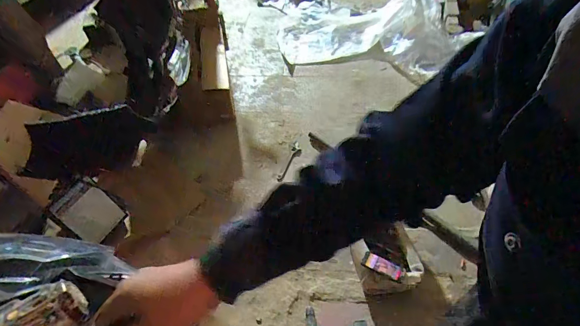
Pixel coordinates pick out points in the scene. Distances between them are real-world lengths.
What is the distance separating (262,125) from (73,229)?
43.96 inches

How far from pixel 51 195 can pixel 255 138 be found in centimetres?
102.8

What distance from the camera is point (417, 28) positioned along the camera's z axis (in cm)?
243.1

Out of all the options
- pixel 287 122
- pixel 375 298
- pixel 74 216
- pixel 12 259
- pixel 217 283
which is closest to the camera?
pixel 217 283

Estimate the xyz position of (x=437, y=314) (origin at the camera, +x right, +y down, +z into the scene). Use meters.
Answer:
(0.551, 0.567, 1.273)

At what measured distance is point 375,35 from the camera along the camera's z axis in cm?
244.9

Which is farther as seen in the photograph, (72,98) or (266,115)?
(72,98)

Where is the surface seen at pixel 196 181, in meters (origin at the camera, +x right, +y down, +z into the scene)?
(-0.484, 0.096, 1.776)

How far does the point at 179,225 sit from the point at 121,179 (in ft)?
1.289

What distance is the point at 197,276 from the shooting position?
0.354m

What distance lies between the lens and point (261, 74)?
249.4cm

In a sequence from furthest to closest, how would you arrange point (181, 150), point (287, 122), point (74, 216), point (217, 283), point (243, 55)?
1. point (243, 55)
2. point (287, 122)
3. point (181, 150)
4. point (74, 216)
5. point (217, 283)

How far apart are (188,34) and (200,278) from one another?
2.405 m

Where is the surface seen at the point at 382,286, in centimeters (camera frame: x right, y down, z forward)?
(35.5, 47.4, 130.9)

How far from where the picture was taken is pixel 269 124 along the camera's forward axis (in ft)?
6.987

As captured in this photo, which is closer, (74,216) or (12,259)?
(12,259)

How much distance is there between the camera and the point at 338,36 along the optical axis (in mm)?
2595

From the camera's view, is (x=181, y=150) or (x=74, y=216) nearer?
(x=74, y=216)

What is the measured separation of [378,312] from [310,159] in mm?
883

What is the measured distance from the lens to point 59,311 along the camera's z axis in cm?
40.6

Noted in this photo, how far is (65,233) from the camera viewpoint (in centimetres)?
153.4

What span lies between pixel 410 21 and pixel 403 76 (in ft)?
1.723

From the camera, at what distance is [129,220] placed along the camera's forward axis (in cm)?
167.2
